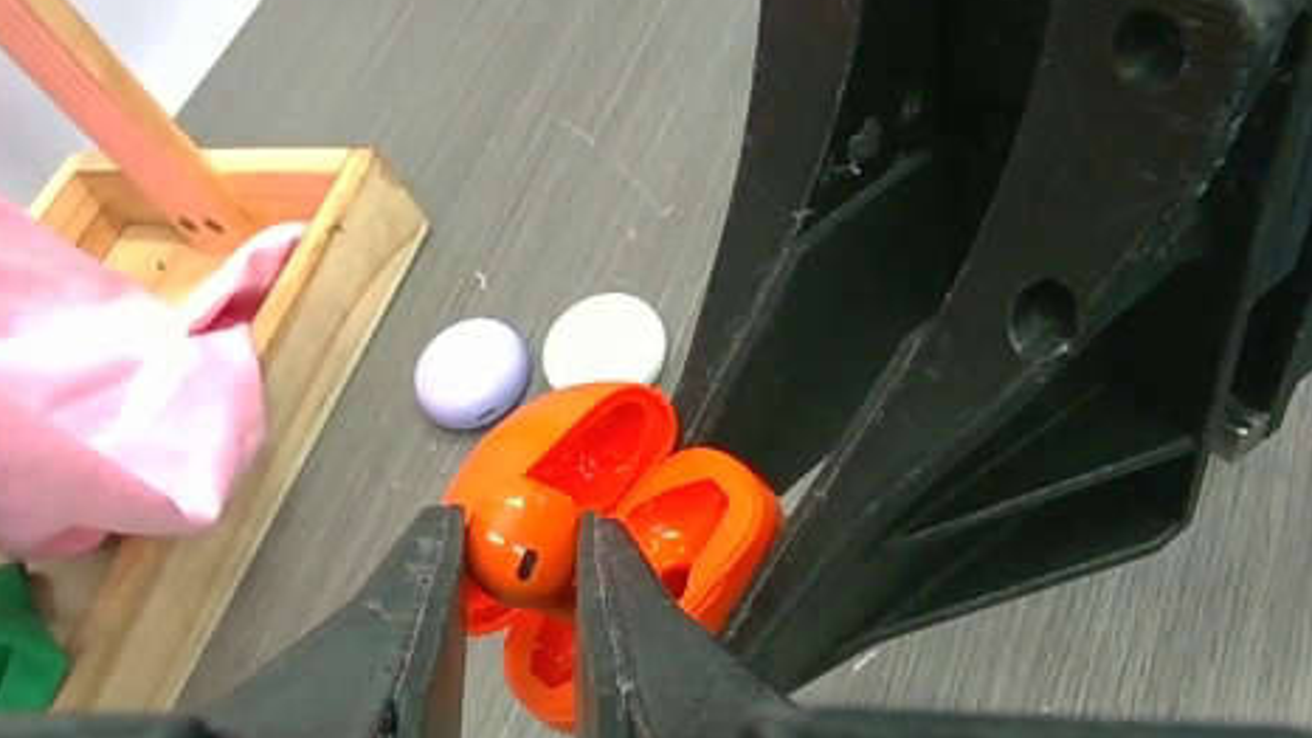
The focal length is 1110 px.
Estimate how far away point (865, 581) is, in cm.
16.1
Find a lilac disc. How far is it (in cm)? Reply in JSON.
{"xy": [474, 370], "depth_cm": 44.4}
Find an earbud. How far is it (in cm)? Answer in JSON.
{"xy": [522, 530], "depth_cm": 14.0}
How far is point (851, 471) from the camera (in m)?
0.15
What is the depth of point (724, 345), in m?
0.17
